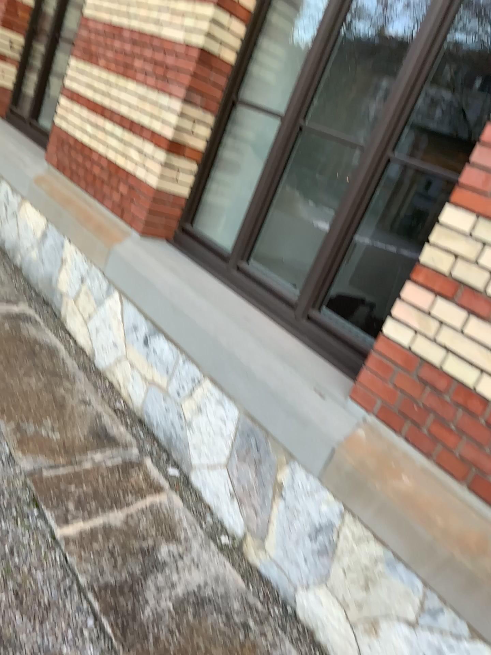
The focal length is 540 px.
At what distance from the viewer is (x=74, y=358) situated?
330cm

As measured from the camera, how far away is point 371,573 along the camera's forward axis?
1885 millimetres

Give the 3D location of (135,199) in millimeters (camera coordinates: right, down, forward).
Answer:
(-659, -729, 3281)

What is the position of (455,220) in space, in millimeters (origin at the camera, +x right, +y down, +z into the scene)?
(707, -337, 1828)

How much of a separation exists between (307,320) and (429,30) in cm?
131

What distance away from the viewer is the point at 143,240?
3258 millimetres

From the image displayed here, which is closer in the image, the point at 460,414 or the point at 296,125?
the point at 460,414

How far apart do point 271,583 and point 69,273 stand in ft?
7.82

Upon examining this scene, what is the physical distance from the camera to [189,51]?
298 centimetres

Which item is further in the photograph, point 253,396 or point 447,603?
point 253,396

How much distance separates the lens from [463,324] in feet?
5.90

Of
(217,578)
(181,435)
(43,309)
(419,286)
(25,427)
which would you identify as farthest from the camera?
(43,309)

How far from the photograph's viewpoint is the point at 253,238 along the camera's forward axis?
116 inches

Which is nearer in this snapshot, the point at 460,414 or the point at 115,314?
the point at 460,414

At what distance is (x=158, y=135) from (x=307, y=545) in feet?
7.69

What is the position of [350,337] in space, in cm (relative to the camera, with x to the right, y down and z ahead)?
(48, 8, 249)

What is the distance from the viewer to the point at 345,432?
6.69ft

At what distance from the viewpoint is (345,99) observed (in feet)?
15.2

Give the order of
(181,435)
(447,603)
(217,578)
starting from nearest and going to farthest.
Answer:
(447,603) → (217,578) → (181,435)

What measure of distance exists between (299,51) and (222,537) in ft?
9.15

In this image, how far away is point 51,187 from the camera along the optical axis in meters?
4.06

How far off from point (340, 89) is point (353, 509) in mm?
3765

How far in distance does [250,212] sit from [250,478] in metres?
1.35
